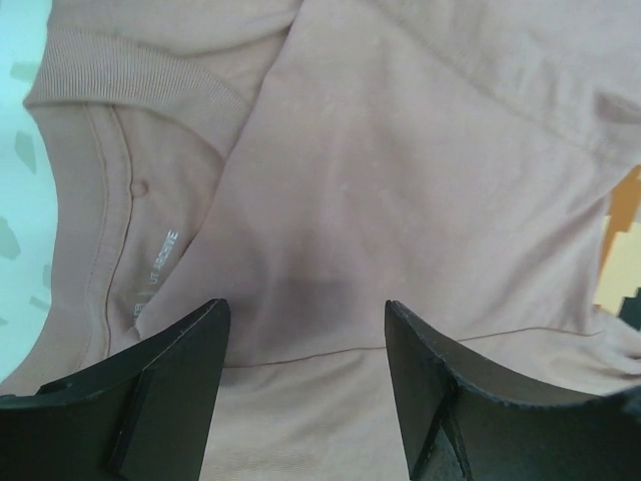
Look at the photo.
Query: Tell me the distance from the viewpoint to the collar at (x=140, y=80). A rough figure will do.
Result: About 15cm.
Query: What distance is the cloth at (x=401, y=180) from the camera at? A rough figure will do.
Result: 18cm, roughly.
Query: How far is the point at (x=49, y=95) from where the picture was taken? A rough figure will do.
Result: Depth: 14cm.
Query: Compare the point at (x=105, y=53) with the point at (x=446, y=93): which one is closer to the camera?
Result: It looks like the point at (x=105, y=53) is nearer.
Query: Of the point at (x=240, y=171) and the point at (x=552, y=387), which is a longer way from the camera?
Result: The point at (x=240, y=171) sits farther back.
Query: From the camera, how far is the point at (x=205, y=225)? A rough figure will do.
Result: The point at (x=205, y=225) sits about 16cm away.
